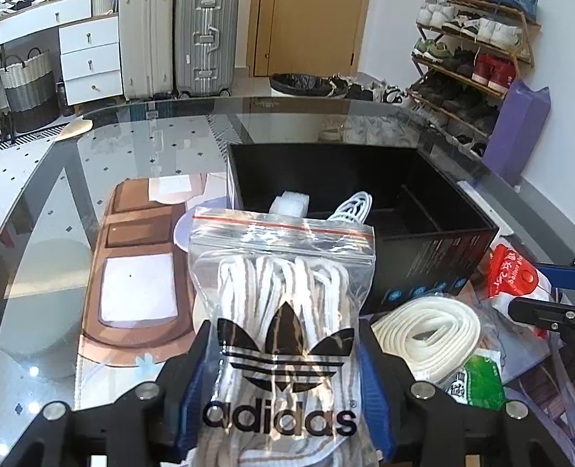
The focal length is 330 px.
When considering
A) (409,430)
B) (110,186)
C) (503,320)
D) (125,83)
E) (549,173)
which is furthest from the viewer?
(125,83)

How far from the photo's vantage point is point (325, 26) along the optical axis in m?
2.13

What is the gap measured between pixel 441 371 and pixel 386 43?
2.52 meters

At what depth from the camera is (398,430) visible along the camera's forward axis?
6.4cm

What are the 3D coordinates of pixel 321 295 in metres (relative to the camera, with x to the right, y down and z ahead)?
(0.012, 0.021, 0.112)

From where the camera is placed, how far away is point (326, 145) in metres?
0.26

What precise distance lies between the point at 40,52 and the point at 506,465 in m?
2.39

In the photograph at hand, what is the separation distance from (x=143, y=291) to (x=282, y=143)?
152 mm

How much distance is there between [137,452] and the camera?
2.03 inches

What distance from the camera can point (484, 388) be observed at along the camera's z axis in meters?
0.16

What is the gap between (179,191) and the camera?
0.31m

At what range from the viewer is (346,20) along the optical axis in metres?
2.13

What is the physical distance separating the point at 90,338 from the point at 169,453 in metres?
0.16

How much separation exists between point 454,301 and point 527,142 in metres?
1.49

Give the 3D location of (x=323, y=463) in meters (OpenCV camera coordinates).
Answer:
(0.010, 0.066, 0.077)

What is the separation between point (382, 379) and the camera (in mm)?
80

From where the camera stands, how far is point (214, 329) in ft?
0.33

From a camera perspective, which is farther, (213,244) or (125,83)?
(125,83)

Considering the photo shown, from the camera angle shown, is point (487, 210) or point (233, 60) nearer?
point (487, 210)

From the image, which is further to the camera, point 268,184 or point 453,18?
point 453,18

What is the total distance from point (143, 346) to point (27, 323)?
100 mm

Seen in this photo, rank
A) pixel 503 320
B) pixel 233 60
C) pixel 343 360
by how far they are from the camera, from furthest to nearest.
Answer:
pixel 233 60 → pixel 503 320 → pixel 343 360

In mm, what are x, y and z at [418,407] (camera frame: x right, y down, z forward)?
(33, 43, 68)
